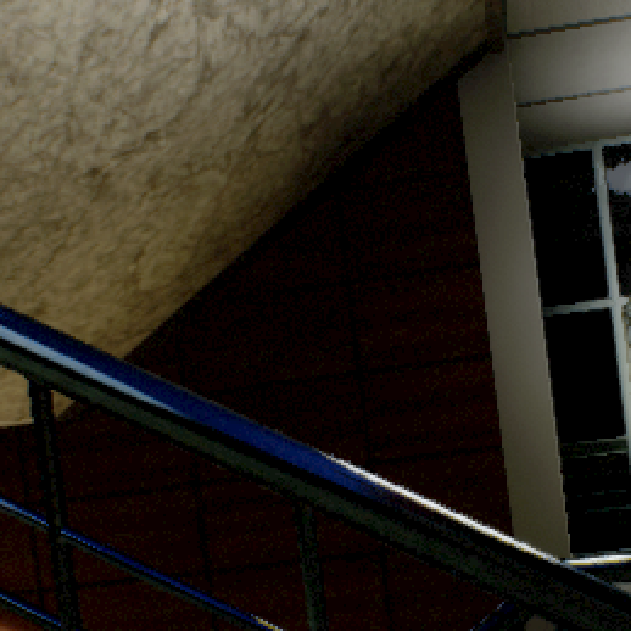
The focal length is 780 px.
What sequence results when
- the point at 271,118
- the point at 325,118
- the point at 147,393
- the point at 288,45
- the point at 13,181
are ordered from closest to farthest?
1. the point at 147,393
2. the point at 13,181
3. the point at 288,45
4. the point at 271,118
5. the point at 325,118

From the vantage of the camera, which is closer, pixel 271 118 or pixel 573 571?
pixel 573 571

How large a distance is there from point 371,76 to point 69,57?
5.18 ft

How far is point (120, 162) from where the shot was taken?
300 cm

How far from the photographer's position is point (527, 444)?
4.02 m

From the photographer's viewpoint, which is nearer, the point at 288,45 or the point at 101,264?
the point at 288,45

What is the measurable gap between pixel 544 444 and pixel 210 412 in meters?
3.44

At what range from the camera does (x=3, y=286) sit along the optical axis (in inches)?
125

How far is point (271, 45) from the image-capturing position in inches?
119

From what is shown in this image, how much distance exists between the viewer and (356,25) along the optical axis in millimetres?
3262

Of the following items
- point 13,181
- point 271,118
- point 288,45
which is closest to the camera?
point 13,181

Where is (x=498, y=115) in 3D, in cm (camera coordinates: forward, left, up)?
(427, -101, 105)

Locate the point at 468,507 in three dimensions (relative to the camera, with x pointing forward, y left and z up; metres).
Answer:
(4.09, -0.84, -1.06)

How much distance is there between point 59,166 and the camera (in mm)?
2812

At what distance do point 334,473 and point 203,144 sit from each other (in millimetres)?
2574

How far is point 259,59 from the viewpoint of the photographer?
3.03 m

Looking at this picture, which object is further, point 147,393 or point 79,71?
point 79,71

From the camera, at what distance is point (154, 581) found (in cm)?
90

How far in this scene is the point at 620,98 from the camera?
525 cm

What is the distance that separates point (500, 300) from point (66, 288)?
210cm

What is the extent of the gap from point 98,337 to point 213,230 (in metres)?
0.77

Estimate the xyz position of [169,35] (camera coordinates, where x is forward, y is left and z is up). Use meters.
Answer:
(2.64, 0.41, 0.83)

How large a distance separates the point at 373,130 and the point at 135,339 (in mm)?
1654
